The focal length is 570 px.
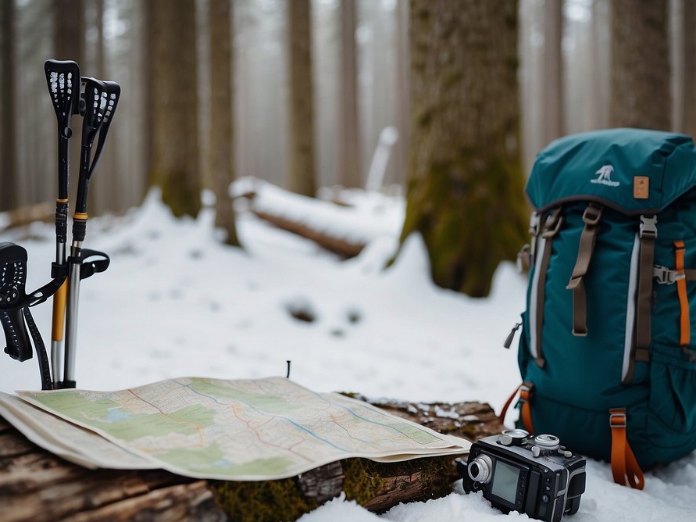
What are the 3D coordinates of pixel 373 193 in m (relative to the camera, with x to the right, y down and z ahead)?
(0.75, -1.96, 16.51)

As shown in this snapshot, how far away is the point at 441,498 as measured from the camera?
1.88 m

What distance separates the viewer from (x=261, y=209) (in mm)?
9039

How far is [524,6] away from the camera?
31984 millimetres

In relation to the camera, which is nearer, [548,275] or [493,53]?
[548,275]

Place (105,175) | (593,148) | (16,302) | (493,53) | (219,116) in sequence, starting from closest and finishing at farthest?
(16,302) → (593,148) → (493,53) → (219,116) → (105,175)

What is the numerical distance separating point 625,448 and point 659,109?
4.24 m

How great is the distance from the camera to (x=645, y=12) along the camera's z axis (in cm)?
533

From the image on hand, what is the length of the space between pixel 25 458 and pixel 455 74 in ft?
15.1

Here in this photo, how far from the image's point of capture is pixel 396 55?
825 inches

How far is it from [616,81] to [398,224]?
332 centimetres

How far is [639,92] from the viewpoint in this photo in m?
5.36

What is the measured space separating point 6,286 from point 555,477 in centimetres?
181

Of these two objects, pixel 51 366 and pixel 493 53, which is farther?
pixel 493 53

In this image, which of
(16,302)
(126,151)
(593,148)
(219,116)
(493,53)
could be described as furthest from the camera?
(126,151)

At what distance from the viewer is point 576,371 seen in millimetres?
2293

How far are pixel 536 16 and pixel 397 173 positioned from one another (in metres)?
14.5

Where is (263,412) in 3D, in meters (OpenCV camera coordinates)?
(-0.30, 0.53, 2.04)

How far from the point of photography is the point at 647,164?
7.05 ft

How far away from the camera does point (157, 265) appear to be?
20.8 feet

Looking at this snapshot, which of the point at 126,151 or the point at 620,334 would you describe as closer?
the point at 620,334

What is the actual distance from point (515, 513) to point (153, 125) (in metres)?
11.7

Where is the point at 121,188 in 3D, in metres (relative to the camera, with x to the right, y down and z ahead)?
(-11.89, -3.81, 30.38)
